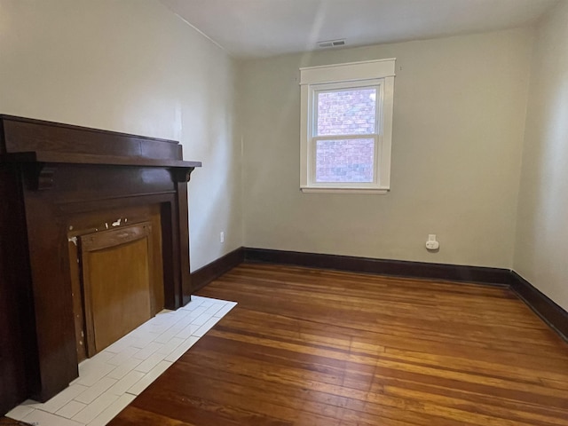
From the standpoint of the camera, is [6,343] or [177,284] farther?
[177,284]

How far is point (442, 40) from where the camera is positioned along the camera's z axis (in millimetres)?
3078

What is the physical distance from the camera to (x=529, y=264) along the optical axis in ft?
9.14

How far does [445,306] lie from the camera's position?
2.69 m

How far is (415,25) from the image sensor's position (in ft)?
9.22

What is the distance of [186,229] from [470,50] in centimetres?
316

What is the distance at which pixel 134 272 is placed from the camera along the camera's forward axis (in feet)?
7.41

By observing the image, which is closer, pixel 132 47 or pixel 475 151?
pixel 132 47

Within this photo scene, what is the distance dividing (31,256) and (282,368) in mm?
1430

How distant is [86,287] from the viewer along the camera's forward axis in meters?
1.88

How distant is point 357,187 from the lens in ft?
11.4

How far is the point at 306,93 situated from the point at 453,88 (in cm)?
150

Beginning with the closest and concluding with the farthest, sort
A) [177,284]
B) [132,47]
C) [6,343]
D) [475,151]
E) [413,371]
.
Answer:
[6,343], [413,371], [132,47], [177,284], [475,151]

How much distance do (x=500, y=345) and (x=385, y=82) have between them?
2571mm

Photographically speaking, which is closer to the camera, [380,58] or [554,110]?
[554,110]

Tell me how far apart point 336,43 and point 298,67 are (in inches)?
20.3

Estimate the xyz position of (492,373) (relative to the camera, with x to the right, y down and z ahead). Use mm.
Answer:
(1195, 920, 1791)

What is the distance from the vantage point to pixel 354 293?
2.99 m

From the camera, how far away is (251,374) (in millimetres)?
1788

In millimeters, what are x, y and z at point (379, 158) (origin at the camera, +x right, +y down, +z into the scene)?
(1035, -592, 3385)

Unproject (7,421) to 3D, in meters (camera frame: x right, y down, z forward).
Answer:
(-1.26, 0.95, 1.42)

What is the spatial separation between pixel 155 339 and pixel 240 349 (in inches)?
23.9

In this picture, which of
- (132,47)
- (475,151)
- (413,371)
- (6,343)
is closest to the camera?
(6,343)
